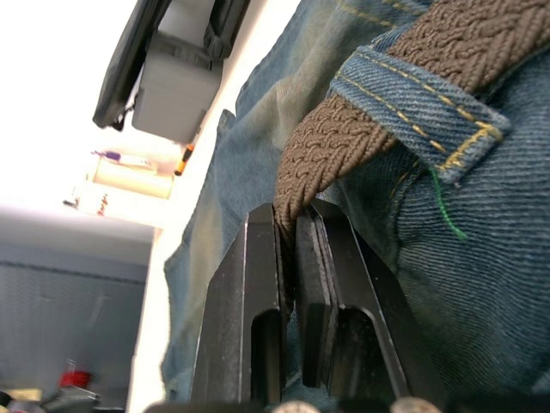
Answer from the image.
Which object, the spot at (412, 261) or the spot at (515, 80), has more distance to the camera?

the spot at (412, 261)

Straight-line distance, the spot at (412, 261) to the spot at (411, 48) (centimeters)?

5.1 centimetres

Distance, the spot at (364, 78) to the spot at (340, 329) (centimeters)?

5.4 centimetres

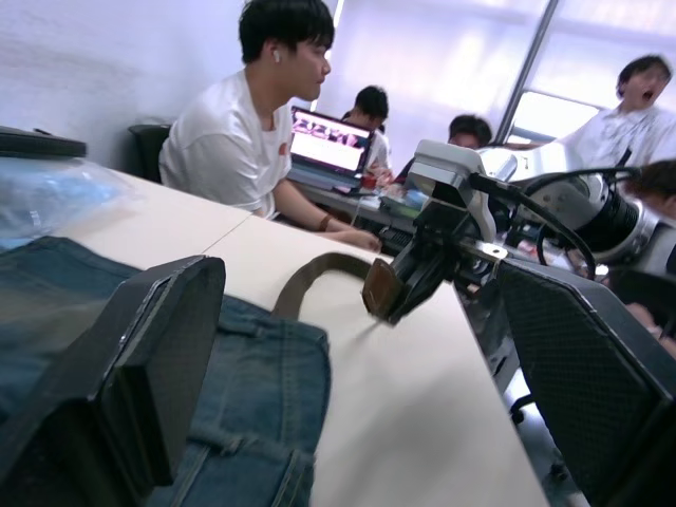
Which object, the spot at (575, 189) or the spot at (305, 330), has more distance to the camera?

the spot at (305, 330)

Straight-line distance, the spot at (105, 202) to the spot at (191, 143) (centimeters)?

41.8 centimetres

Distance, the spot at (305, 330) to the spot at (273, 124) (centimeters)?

73.4 centimetres

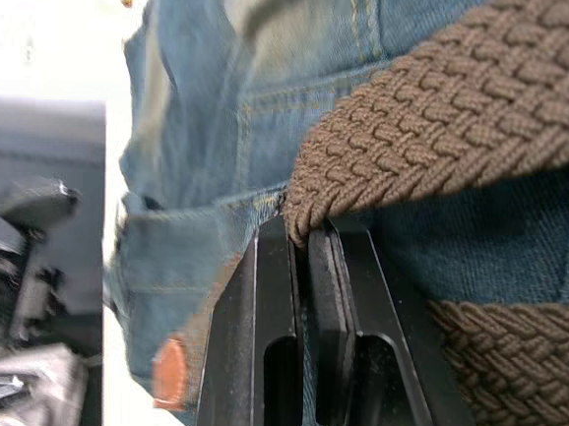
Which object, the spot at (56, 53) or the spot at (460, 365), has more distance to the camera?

the spot at (56, 53)

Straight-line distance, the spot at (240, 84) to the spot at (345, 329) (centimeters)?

11.9 centimetres

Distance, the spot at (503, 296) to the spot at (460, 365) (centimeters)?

1.5 centimetres

